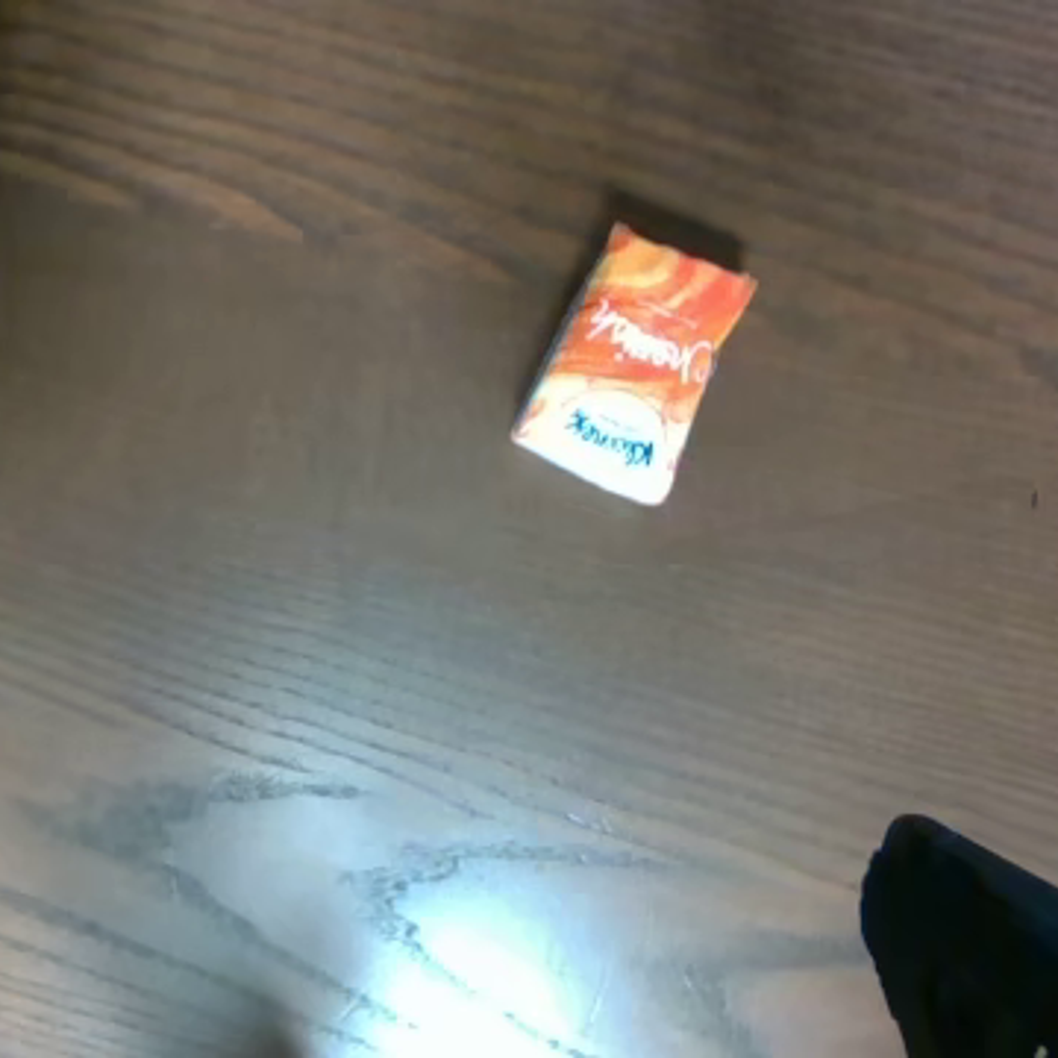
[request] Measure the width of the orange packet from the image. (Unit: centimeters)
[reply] 4.5 centimetres
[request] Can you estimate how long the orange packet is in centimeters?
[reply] 7.2 centimetres
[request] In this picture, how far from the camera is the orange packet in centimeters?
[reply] 28.4 centimetres
